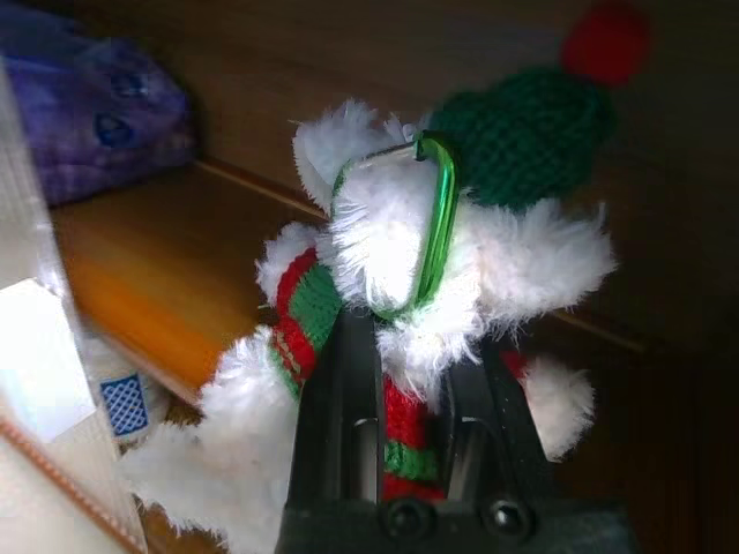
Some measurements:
> I'd like to know the distance between point (426, 330) and the toy at (393, 289). No need to be exact. Answer in a sentence.
The real-world distance between point (426, 330) and the toy at (393, 289) is approximately 10 mm.
> Camera distance of the toy at (393, 289)? No need to be exact. Answer in a sentence.
The scene depth at the toy at (393, 289) is 88 mm.
> What's the range from the camera to point (435, 441)? No need to be exact. Answer in a sentence.
The depth of point (435, 441) is 87 mm.
> In this photo, does point (360, 416) lie less than 100 mm from the point the shot was taken from?
Yes
> What's the as-the-crow-flies distance from point (435, 441) to point (245, 507)? No need to be exact. Answer in a sentence.
Point (435, 441) and point (245, 507) are 52 mm apart.
